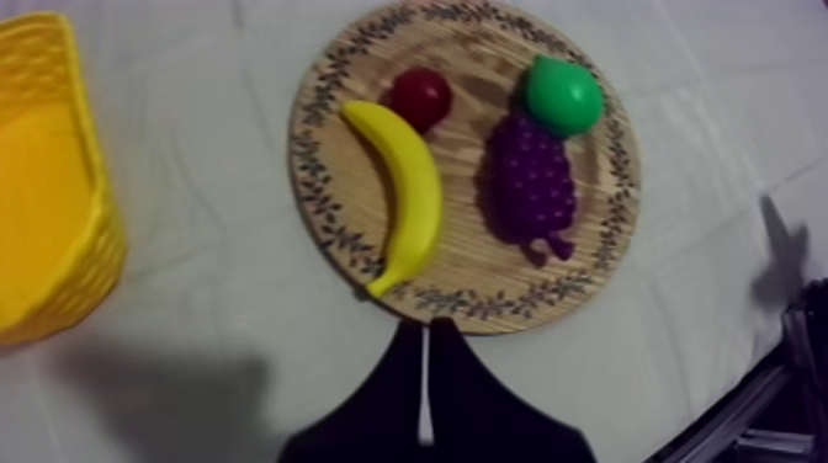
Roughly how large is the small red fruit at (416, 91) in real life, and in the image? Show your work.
Actual span ≈ 4.8 cm
Edges: (400, 75), (442, 117)
Span in the image = √((442 − 400)² + (117 − 75)²) = 59 px
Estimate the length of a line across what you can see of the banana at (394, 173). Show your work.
Actual span ≈ 13.3 cm
Edges: (386, 108), (409, 277)
Span in the image = √((409 − 386)² + (277 − 108)²) = 171 px
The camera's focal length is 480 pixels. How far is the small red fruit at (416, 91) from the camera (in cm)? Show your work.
Distance = focal length × actual span / span in the image = 480 × 4.8 / 59 = 39.1 cm
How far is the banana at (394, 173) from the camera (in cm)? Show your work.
Distance = focal length × actual span / span in the image = 480 × 13.3 / 171 = 37.3 cm
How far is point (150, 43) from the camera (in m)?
0.372
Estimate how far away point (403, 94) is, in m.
0.366
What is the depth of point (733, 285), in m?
0.443
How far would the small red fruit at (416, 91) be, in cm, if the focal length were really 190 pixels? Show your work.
Distance = focal length × actual span / span in the image = 190 × 4.8 / 59 = 15.5 cm
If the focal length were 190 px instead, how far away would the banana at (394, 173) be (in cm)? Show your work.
Distance = focal length × actual span / span in the image = 190 × 13.3 / 171 = 14.8 cm
